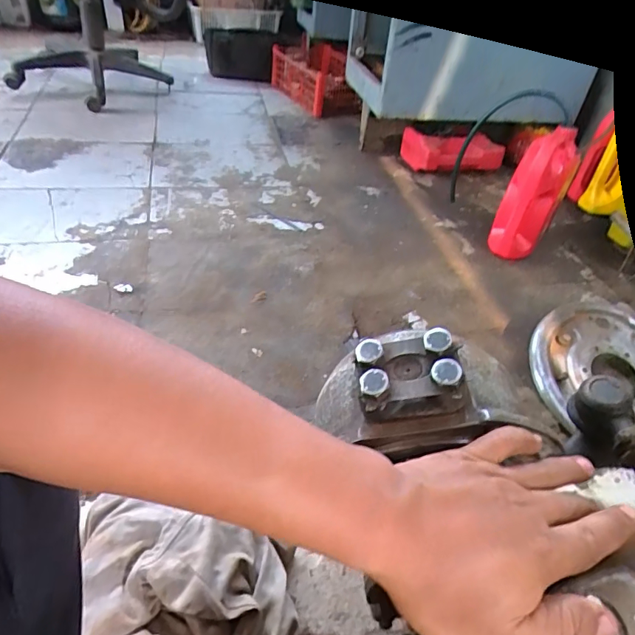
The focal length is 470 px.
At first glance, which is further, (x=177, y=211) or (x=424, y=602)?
(x=177, y=211)

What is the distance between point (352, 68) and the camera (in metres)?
1.14

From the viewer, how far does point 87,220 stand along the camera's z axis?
1045 mm

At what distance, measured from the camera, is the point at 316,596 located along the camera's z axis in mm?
564

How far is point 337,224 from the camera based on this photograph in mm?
1088

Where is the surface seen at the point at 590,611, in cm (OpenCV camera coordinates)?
(12.8, 13.8, 22.0)

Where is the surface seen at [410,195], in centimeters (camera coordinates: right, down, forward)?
(23.5, -30.8, 118.4)

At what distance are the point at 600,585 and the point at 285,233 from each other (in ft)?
3.01

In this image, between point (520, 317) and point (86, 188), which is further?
point (86, 188)

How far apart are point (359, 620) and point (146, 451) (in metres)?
0.49

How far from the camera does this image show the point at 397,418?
0.992ft

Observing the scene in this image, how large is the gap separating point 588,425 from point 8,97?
159.3cm

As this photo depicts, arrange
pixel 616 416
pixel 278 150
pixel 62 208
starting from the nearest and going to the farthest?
pixel 616 416 < pixel 62 208 < pixel 278 150

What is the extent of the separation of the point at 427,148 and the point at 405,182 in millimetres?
97

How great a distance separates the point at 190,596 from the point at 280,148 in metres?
1.10

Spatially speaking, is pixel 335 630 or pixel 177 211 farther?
pixel 177 211

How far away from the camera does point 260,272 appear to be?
3.126ft

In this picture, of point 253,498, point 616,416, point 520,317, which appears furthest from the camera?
point 520,317

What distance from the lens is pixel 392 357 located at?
0.31 m

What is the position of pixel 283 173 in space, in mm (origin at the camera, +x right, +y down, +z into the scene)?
(-90, -376, 1230)

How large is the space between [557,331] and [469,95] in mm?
585

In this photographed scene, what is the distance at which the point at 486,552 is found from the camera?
0.22 metres

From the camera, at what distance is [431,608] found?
21.2cm
